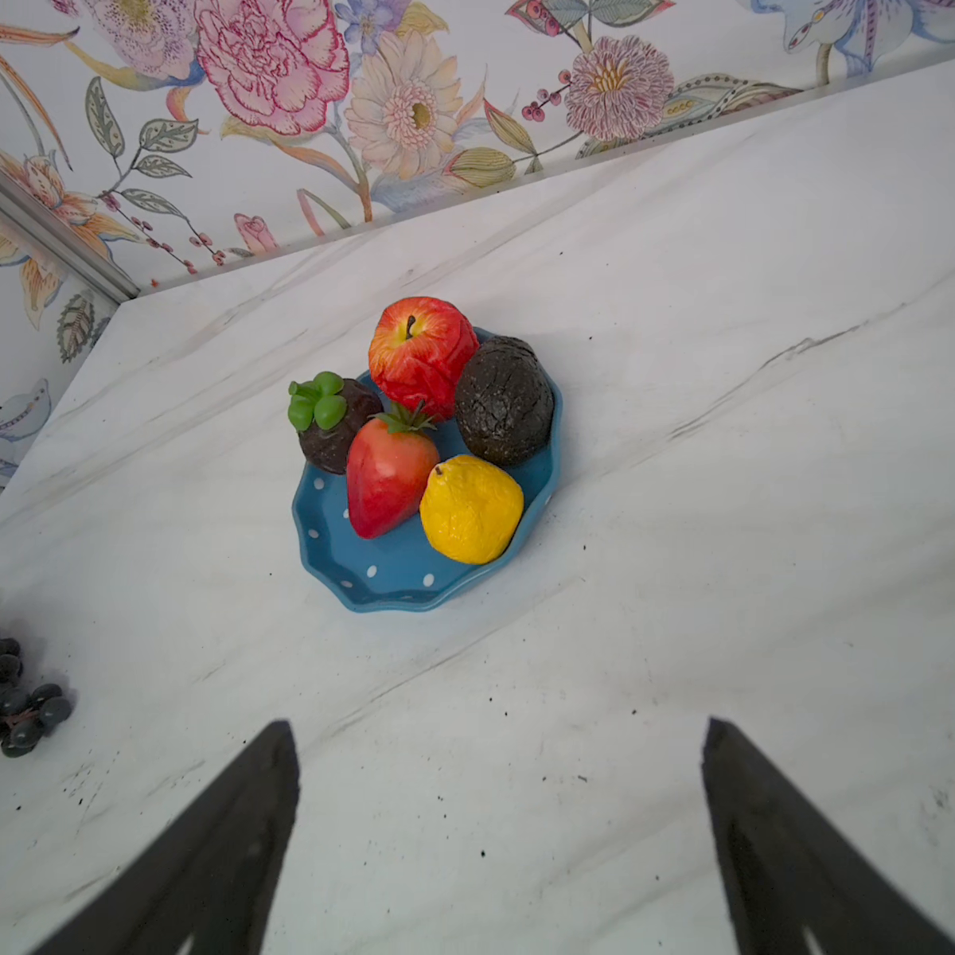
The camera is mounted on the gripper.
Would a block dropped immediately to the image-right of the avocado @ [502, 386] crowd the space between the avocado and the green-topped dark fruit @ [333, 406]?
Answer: No
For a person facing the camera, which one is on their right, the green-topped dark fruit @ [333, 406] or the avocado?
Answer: The green-topped dark fruit
